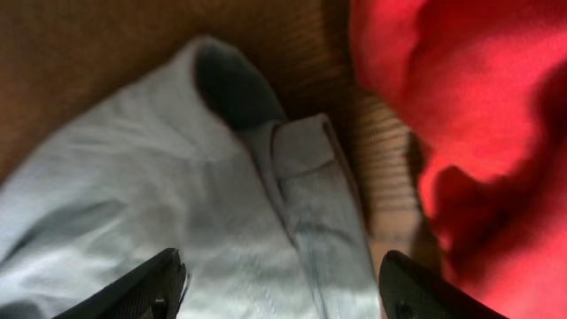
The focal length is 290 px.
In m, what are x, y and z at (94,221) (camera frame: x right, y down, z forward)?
(-0.084, 0.028, 0.128)

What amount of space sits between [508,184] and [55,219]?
0.573 ft

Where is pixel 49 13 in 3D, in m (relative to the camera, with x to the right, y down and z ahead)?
(-0.085, -0.053, 0.104)

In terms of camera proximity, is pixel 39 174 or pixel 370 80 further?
pixel 39 174

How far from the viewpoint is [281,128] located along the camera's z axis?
9.6 cm

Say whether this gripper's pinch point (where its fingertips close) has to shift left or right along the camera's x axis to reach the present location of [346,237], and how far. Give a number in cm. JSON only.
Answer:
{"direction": "right", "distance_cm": 2.3}

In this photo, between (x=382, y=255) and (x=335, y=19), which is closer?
(x=335, y=19)

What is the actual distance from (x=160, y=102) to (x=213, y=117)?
0.068ft

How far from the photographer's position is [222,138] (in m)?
0.100

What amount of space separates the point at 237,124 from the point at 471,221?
80mm

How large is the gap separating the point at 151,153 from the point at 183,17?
5.2 cm

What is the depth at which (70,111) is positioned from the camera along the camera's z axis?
4.67 inches

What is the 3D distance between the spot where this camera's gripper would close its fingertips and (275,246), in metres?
0.008

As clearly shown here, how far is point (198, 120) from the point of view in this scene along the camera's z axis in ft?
0.326

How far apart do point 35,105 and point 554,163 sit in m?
0.177

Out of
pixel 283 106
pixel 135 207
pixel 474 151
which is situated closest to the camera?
pixel 474 151

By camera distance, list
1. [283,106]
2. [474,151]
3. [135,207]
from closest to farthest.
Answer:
1. [474,151]
2. [283,106]
3. [135,207]

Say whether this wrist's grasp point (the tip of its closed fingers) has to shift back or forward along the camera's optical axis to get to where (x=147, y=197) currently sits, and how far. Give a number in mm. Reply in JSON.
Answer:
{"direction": "forward", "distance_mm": 23}

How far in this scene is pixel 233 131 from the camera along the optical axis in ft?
0.329

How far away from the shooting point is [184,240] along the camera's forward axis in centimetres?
11.4

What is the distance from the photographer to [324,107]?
0.306 ft

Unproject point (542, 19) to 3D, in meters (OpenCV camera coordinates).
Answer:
(0.048, -0.025, 0.052)

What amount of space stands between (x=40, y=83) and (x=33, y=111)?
1.5 centimetres

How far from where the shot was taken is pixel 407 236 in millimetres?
103

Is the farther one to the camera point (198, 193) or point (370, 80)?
point (198, 193)

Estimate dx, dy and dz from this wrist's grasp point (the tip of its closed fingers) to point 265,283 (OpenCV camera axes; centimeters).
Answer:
(-0.5, 1.0, 0.8)

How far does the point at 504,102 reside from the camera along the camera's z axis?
0.061 meters
